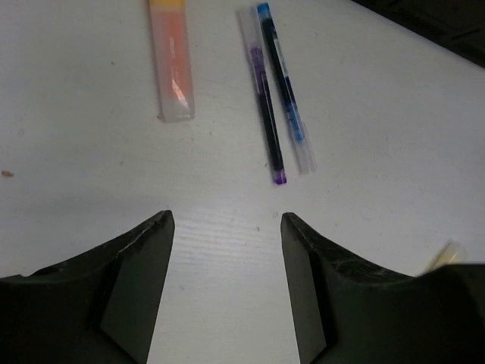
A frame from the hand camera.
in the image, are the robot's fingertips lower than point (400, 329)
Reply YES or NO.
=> NO
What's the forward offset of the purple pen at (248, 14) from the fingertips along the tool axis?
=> Approximately 6.8 inches
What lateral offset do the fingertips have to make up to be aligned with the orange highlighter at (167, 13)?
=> 1.7 inches left
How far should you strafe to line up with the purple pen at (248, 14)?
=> 0.5 inches right
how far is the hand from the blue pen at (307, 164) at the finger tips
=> Approximately 5.7 inches
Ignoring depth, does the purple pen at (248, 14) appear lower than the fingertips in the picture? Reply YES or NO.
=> NO
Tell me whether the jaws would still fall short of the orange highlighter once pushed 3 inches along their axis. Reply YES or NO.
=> YES
